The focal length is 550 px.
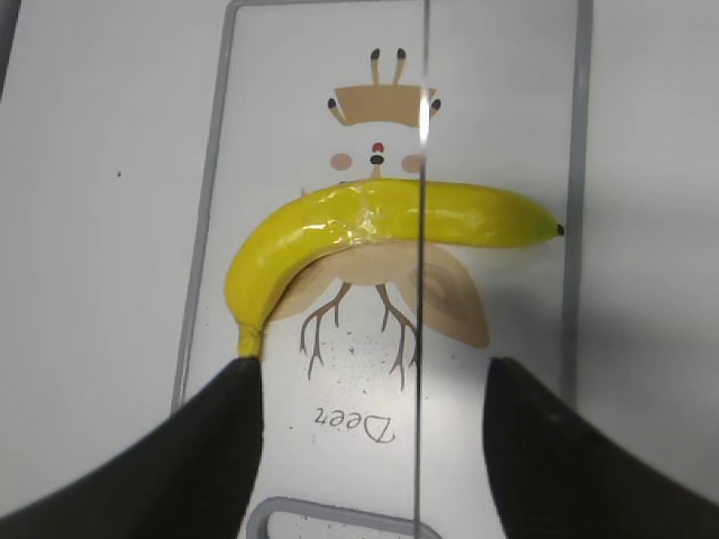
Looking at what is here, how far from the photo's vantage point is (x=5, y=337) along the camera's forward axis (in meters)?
0.342

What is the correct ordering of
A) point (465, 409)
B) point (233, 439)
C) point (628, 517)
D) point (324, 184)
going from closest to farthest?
1. point (628, 517)
2. point (233, 439)
3. point (465, 409)
4. point (324, 184)

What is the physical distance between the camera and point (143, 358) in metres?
0.319

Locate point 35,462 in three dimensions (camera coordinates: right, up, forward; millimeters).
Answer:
(-196, -124, 332)

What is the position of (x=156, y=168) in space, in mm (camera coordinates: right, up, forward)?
(-122, 50, 328)

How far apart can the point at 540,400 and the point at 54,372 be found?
0.322 metres

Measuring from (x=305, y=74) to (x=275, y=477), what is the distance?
0.225m

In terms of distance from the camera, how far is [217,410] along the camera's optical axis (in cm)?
9.3

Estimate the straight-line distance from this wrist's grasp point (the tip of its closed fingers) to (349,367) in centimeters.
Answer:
17.4

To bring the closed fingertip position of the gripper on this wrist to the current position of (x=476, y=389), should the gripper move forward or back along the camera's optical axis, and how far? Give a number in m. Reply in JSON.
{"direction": "forward", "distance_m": 0.155}

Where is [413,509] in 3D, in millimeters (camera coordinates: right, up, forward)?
(25, -128, 278)

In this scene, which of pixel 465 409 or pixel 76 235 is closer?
pixel 465 409

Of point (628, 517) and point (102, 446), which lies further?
point (102, 446)

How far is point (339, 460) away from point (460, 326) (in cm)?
9.4

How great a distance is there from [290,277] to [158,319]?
0.291 ft

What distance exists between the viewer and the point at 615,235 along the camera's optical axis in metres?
0.275

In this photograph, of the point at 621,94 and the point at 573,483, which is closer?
the point at 573,483

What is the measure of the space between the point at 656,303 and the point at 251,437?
229 millimetres

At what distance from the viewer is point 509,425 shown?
9.8 cm

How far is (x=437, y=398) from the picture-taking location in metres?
0.279

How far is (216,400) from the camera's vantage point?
0.097 m

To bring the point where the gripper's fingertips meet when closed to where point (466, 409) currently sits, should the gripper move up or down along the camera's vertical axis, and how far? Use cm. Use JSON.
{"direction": "down", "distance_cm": 4.5}

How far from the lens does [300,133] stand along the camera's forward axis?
316 mm

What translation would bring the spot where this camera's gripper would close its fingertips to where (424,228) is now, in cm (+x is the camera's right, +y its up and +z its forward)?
(2.9, 4.5, 15.8)

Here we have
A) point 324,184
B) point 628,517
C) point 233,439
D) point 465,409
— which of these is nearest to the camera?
point 628,517

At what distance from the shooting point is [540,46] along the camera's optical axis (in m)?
0.298

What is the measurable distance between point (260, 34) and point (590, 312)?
24.3 cm
